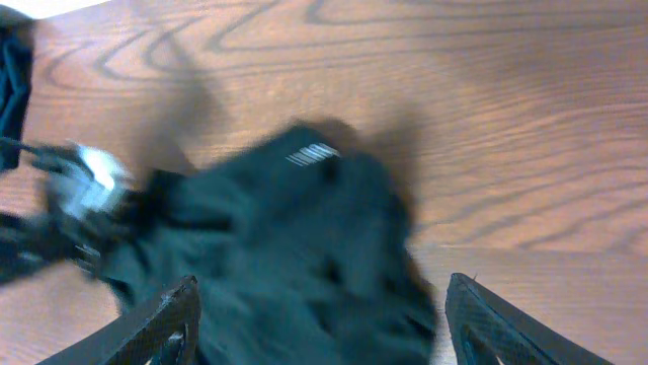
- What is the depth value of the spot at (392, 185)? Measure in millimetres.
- I'd estimate 325 mm.
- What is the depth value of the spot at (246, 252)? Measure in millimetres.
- I'd estimate 341 mm.
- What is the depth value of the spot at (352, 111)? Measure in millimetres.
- I'd estimate 347 mm.
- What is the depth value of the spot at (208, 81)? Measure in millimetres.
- I'd estimate 412 mm.
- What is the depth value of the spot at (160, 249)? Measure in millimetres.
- I'd estimate 374 mm.
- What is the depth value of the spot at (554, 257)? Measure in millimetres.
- I'd estimate 277 mm.
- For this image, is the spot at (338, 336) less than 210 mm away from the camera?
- No.
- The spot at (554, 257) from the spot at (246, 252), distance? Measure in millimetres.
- ~283 mm
